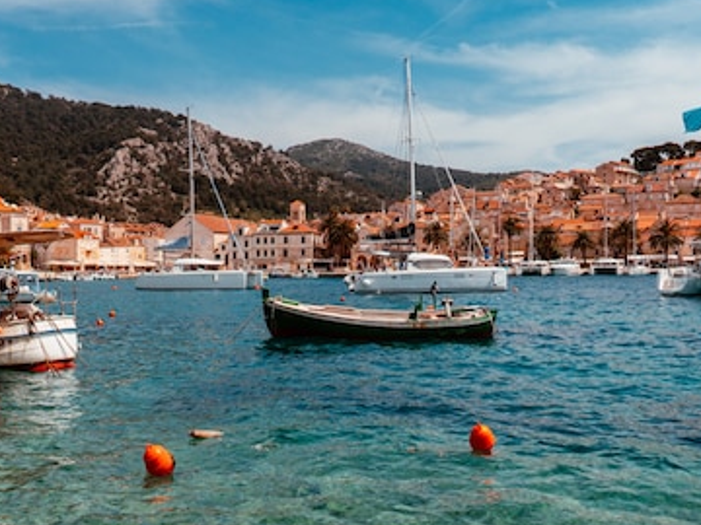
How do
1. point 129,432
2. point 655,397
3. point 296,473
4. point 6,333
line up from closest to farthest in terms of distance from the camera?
point 296,473 < point 129,432 < point 655,397 < point 6,333

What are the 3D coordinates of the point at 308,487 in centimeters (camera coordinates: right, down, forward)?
(-54, 288, 914)

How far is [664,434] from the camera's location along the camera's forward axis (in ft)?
38.6

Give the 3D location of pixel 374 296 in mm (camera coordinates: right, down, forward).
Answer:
(2066, 2954, 61257)

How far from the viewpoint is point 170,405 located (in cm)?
1491

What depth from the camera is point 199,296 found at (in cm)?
6826

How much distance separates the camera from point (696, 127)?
49.0m

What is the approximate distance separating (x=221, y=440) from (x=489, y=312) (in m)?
16.5

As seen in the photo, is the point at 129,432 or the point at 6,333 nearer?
the point at 129,432

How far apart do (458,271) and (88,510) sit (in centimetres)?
5087

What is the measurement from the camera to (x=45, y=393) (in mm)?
16109

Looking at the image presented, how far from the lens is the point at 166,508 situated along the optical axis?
27.4 ft

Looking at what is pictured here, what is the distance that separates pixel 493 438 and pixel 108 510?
18.7 ft

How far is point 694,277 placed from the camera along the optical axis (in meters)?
48.0

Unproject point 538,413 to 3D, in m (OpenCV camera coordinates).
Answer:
(3.59, 2.90, 13.75)

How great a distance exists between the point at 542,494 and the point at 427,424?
4.26 m

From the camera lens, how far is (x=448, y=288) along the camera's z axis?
2277 inches

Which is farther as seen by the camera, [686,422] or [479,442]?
[686,422]

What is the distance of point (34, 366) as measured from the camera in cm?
1885

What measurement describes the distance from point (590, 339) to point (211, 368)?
47.0ft

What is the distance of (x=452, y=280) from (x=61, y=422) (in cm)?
4652

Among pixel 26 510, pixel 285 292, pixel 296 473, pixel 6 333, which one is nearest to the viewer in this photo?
pixel 26 510

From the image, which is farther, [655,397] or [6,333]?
[6,333]
